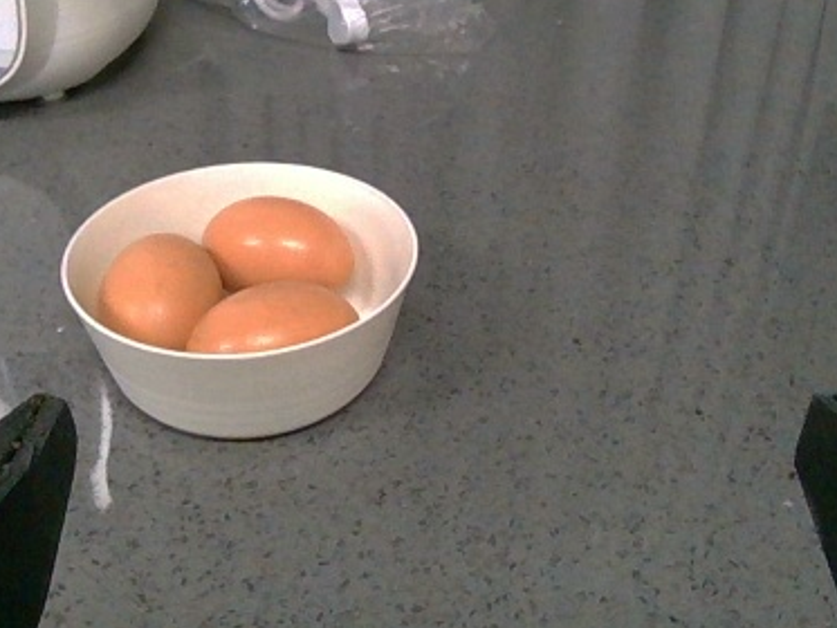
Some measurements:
Query: which is narrower irl: the bowl at pixel [234, 398] or the egg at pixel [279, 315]?
Result: The egg.
Query: To be horizontally centred in the wrist-camera photo, does the egg need to move right or left?
Result: Right.
Query: Picture the camera frozen in place: which way must the bowl at pixel [234, 398] move to reach the horizontal centre of the image?
Result: Right.
